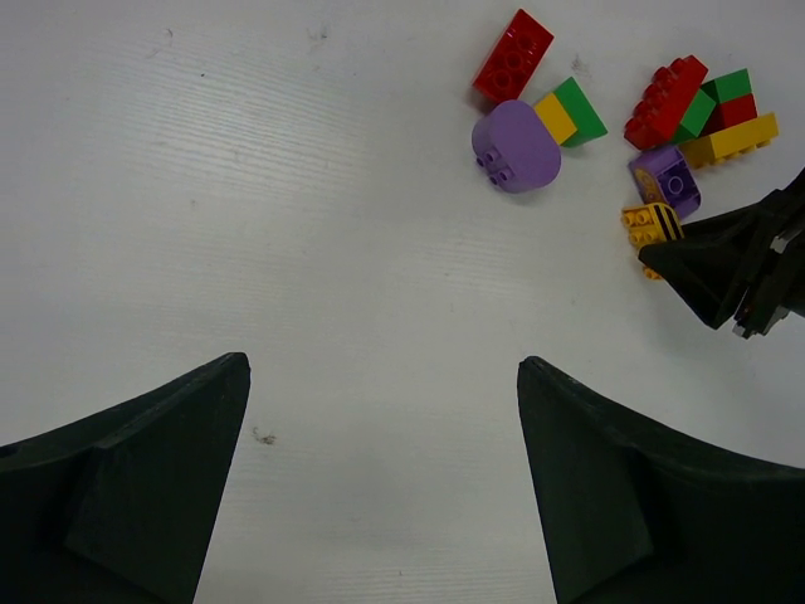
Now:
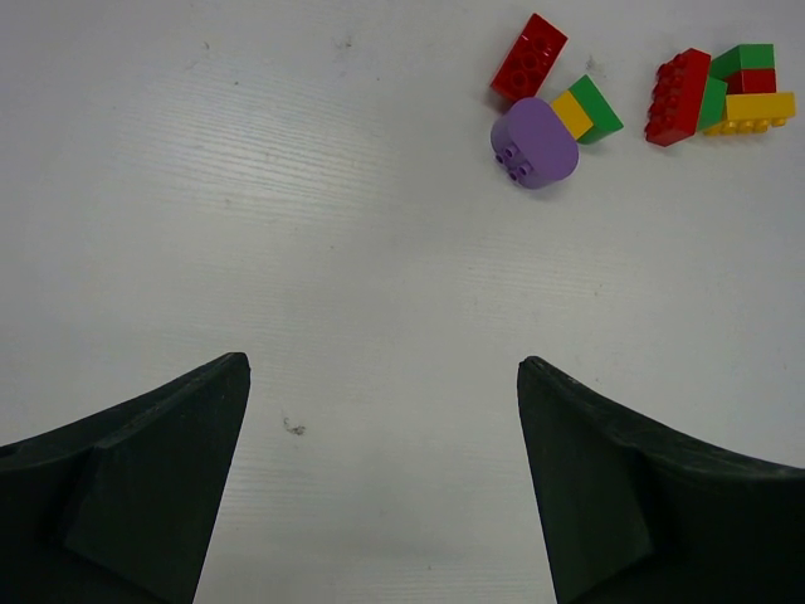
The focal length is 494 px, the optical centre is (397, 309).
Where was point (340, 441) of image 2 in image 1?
[310, 450]
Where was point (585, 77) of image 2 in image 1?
[570, 79]
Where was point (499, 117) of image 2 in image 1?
[481, 118]
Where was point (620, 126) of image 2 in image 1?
[604, 132]
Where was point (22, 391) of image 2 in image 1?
out of view
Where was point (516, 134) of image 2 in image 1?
[498, 138]
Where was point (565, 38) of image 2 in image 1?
[551, 36]
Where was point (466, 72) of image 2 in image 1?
[447, 69]
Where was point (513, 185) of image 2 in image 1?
[494, 189]
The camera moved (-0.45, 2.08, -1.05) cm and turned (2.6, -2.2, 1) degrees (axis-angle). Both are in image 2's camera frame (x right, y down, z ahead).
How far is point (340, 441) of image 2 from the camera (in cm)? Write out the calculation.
In image 1: (310, 450)
Lens distortion: small
With the camera's turn undone = (310, 450) rotated by (-2.6, 2.2, -1) degrees = (331, 475)
Disparity in y = 475 - 441 = 34 px
Pixels from centre = 475 - 309 = 166 px
Depth = (focal length * move down - pixels from centre * move ahead) / disparity = (494 * 2.08 - 166 * (-1.05)) / 34 = (1027.52 - (-174.3)) / 34 = 1201.82 / 34 = 35.3 cm
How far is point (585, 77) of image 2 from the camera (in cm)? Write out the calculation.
In image 1: (570, 79)
Lens distortion: small
With the camera's turn undone = (570, 79) rotated by (-2.6, 2.2, -1) degrees = (584, 100)
Disparity in y = 100 - 77 = 23 px
Pixels from centre = 100 - 309 = -209 px
Depth = (focal length * move down - pixels from centre * move ahead) / disparity = (494 * 2.08 - (-209) * (-1.05)) / 23 = (1027.52 - 219.45) / 23 = 808.07 / 23 = 35.1 cm
